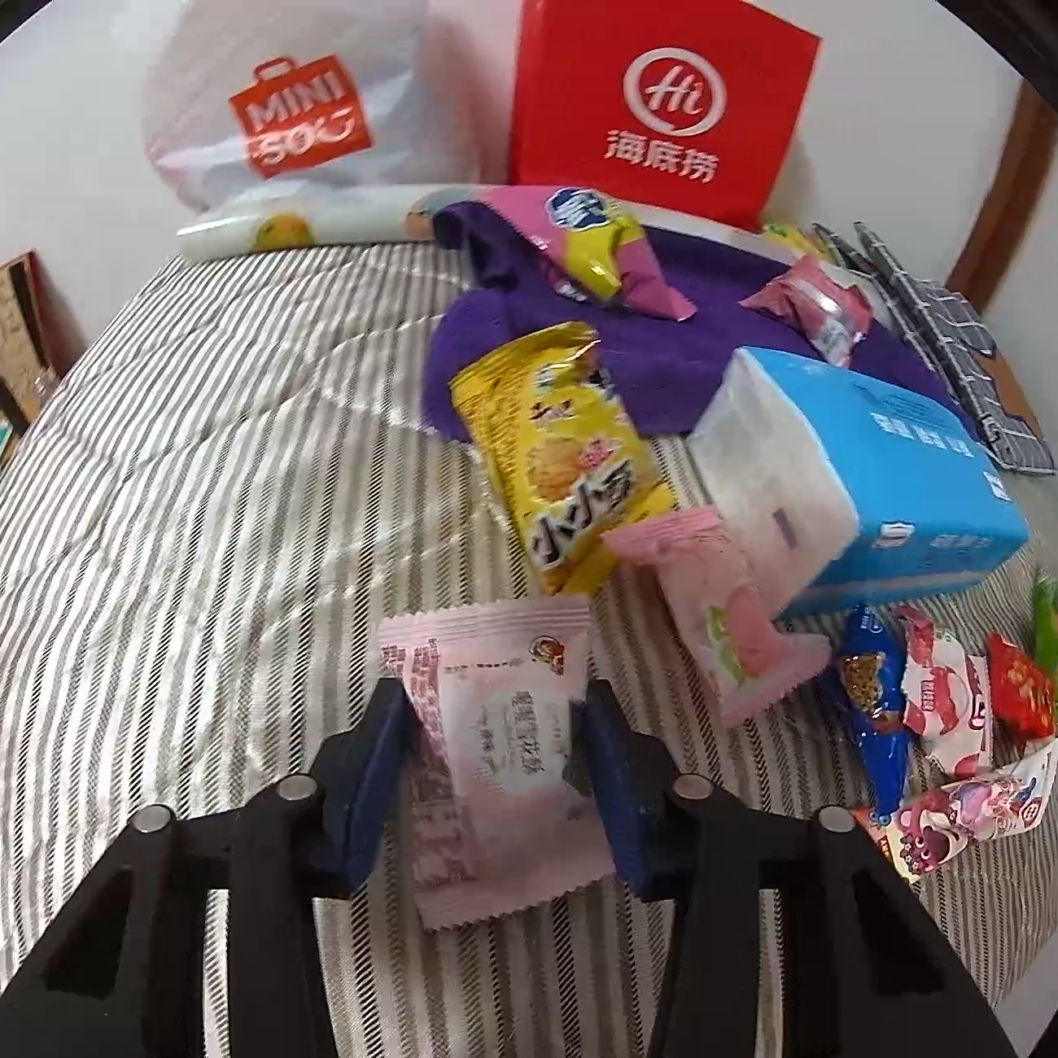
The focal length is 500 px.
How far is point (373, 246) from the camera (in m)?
0.302
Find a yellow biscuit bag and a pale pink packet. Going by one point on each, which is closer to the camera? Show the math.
Yellow biscuit bag: pixel (567, 456), depth ~ 13.4 cm
Pale pink packet: pixel (488, 749), depth ~ 10.4 cm
Comparison: 10.4 < 13.4
Closer to the camera: pale pink packet
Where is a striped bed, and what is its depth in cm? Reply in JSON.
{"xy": [175, 489], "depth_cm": 16.2}
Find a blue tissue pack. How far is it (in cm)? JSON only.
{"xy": [868, 481], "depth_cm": 11.4}
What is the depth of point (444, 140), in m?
0.269
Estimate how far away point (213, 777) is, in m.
0.108
